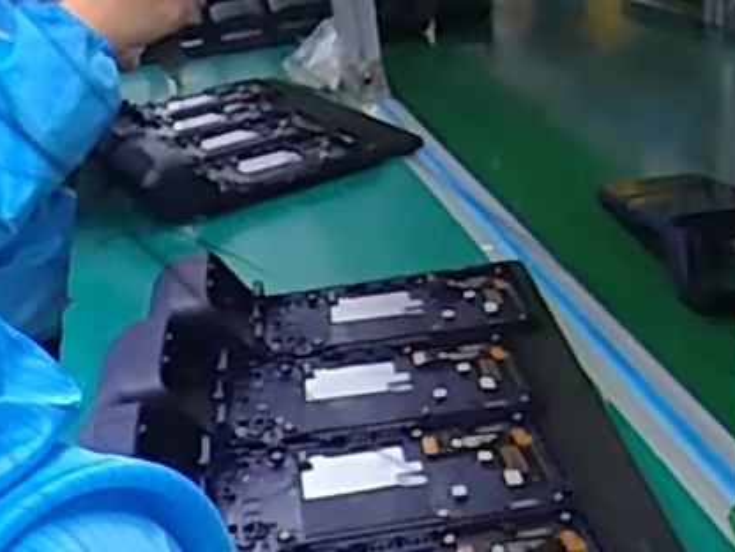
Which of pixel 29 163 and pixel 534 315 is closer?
pixel 534 315

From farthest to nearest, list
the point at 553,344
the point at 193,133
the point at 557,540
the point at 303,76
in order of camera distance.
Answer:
the point at 303,76
the point at 193,133
the point at 553,344
the point at 557,540

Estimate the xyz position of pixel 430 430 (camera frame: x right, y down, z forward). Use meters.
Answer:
(0.031, 0.077, 0.521)

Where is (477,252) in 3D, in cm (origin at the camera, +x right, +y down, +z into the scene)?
(8.0, -1.7, 76.0)

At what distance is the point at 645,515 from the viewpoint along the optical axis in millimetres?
465

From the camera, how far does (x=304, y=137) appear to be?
958 millimetres

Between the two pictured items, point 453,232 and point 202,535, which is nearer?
point 202,535

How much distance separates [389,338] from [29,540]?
37.3cm

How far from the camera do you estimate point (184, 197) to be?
2.944 ft

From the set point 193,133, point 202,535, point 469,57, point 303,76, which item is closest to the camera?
point 202,535

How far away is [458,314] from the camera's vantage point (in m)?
0.63

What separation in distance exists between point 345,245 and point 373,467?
0.35 m

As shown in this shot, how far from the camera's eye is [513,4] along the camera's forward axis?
170.5 centimetres

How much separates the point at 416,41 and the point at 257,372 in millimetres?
1000

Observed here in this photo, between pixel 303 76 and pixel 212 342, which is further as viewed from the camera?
pixel 303 76

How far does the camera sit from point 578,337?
60.1 cm

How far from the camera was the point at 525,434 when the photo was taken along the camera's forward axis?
50.7 centimetres

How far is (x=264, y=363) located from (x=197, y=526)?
11.70 inches

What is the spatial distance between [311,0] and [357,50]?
12.70 inches

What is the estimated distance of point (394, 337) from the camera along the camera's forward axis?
0.61 meters

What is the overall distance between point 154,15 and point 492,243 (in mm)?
334

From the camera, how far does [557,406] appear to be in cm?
53.0

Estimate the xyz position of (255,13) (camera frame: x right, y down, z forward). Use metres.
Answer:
(-0.154, -0.359, 1.433)
